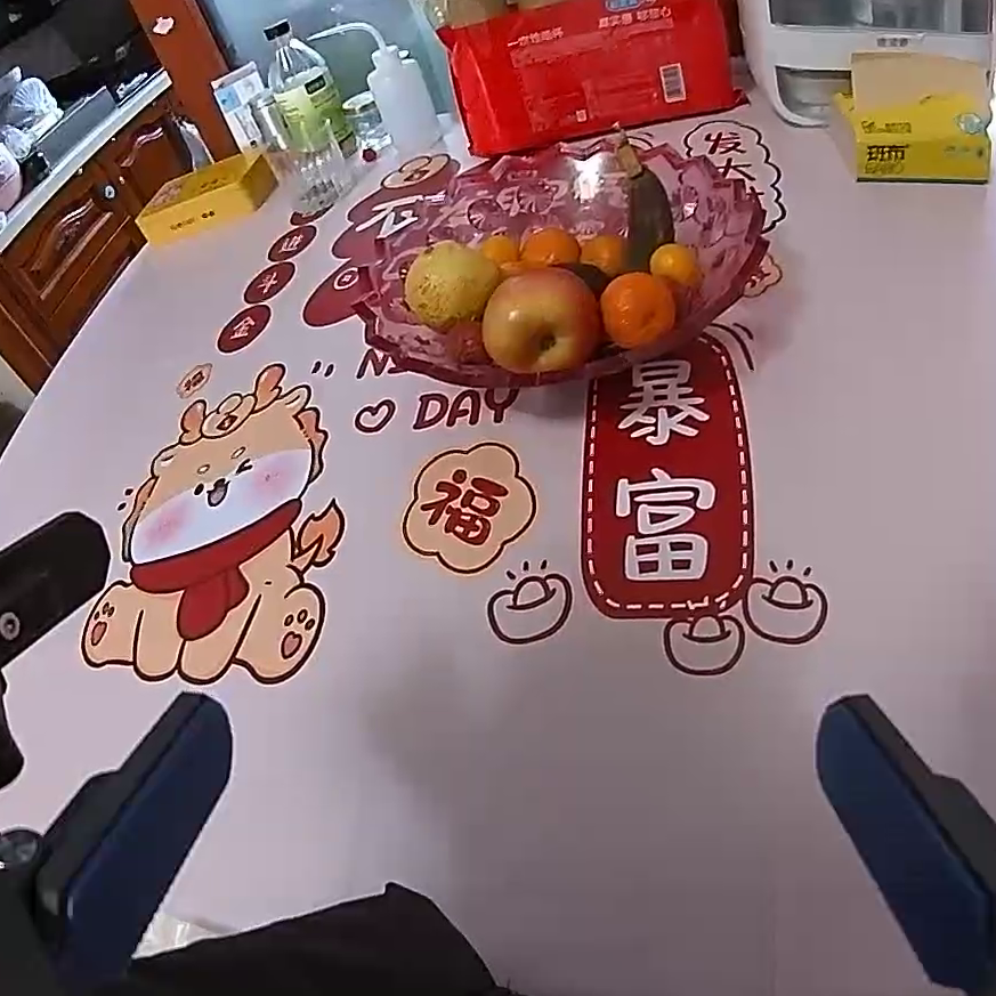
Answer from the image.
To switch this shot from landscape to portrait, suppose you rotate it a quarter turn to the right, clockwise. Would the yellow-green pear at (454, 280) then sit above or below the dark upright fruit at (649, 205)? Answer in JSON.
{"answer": "above"}
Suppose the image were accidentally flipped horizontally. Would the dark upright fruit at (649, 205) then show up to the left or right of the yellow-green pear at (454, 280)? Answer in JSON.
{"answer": "left"}
